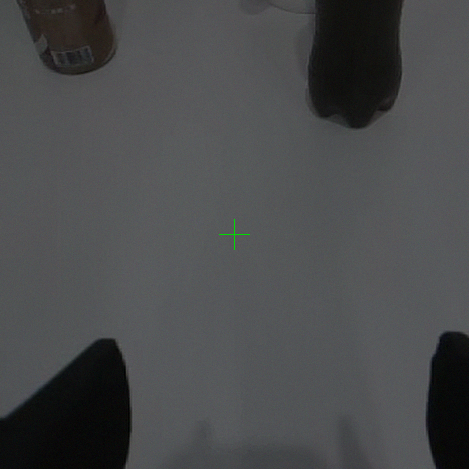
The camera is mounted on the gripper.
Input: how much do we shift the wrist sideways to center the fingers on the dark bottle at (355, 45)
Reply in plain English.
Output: Something like 4.6 cm to the right.
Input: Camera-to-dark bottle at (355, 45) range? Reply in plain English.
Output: 34.8 cm, roughly.
